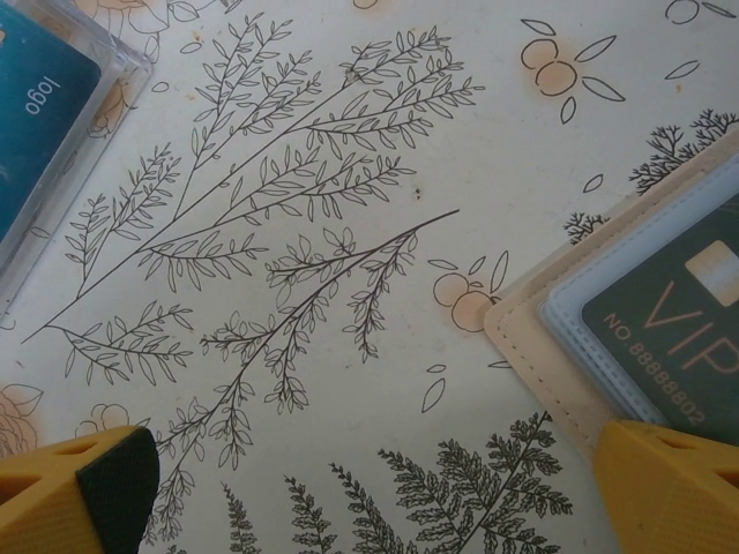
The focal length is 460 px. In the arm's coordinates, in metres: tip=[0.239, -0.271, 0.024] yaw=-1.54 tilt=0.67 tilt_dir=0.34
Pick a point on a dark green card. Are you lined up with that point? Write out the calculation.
Dark green card: at (665, 320)
Where the gripper would land, going straight down: (390, 433)
Error right in the image ≈ 0.059 m
Error up in the image ≈ 0.024 m
Image right, in the arm's axes = (cos(yaw), sin(yaw)) = (cos(-1.54), sin(-1.54)) = (0.031, -1.000)
Image up, in the arm's axes = (-sin(yaw), cos(yaw)) = (1.000, 0.031)
Move = error right · image right + error up · image up = 0.059 · (0.031, -1.000) + 0.024 · (1.000, 0.031) = (0.026, -0.058) m
Target = tip + move = (0.239, -0.271) + (0.026, -0.058) = (0.265, -0.329) m
Distance to move = √(0.026² + (-0.058)²) = 0.064 m
Lined up (within 0.02 m)? 0.064 ≥ 0.02, so no
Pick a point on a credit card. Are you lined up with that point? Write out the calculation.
Credit card: at (50, 80)
Where the gripper would land, going straight down: (390, 433)
Error right in the image ≈ -0.095 m
Error up in the image ≈ 0.099 m
Image right, in the arm's axes = (cos(yaw), sin(yaw)) = (cos(-1.54), sin(-1.54)) = (0.031, -1.000)
Image up, in the arm's axes = (-sin(yaw), cos(yaw)) = (1.000, 0.031)
Move = error right · image right + error up · image up = -0.095 · (0.031, -1.000) + 0.099 · (1.000, 0.031) = (0.096, 0.098) m
Target = tip + move = (0.239, -0.271) + (0.096, 0.098) = (0.335, -0.173) m
Distance to move = √(0.096² + 0.098²) = 0.137 m
Lined up (within 0.02 m)? 0.137 ≥ 0.02, so no
